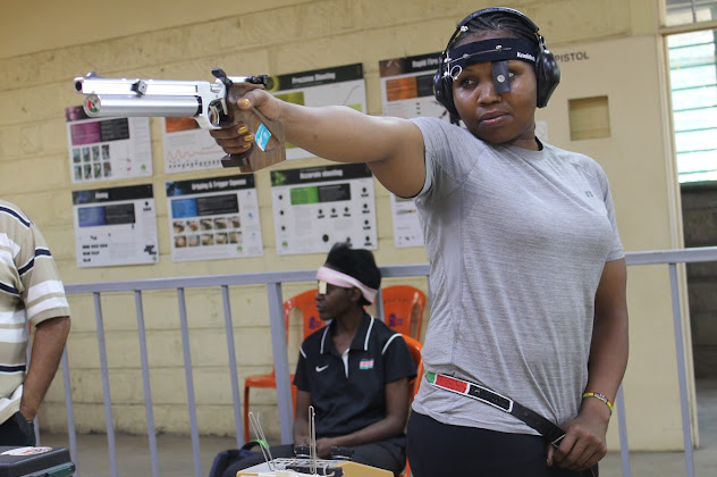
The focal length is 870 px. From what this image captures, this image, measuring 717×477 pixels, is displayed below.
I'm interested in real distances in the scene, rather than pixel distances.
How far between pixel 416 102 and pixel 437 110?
0.15 m

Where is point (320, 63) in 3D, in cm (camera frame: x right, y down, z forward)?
(-23, -107, 527)

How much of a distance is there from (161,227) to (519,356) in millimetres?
4499

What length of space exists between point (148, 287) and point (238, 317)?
2208 millimetres

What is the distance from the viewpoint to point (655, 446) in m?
4.57

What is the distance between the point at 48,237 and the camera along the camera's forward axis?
6.20 metres

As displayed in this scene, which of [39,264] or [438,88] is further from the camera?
[39,264]

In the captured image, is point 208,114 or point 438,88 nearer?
point 208,114

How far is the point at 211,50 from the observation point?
558 centimetres

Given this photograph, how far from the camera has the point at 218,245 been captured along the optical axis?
560 centimetres

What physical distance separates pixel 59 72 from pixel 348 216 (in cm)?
242

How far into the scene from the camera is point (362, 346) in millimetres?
3242

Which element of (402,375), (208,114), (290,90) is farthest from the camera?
(290,90)

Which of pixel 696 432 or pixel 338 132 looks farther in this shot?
pixel 696 432

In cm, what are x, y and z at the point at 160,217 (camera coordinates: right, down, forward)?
(-131, -14, 578)

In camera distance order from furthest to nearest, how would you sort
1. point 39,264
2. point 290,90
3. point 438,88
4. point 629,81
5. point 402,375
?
point 290,90 → point 629,81 → point 402,375 → point 39,264 → point 438,88

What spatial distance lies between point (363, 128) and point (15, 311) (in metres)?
1.55

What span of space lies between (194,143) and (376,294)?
258 cm

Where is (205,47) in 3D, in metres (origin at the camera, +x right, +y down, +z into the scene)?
(-0.98, -1.23, 5.59)

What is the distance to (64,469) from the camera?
1.80m

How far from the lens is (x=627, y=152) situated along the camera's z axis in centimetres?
455

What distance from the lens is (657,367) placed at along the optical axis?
4507 millimetres

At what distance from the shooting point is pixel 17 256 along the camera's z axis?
2.54 metres
